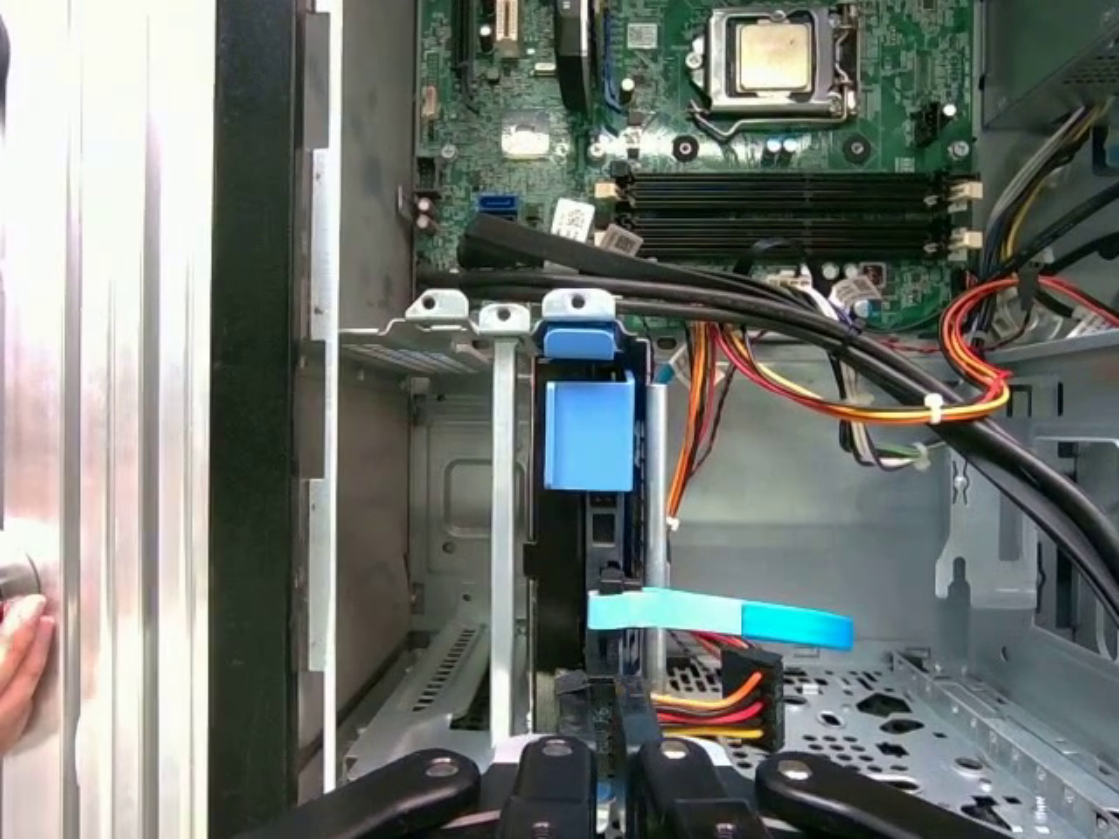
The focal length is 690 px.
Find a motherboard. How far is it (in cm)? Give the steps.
Position in the image: (712, 131)
Endpoints: (417, 166), (971, 166)
Apparent span = 971 - 417 = 554 px
Physical span ≈ 24.5 cm
Depth = focal length × physical span / apparent span = 690 × 24.5 / 554 = 30.5 cm
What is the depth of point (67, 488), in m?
0.337
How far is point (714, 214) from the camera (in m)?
0.302
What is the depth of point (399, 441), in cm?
30.5
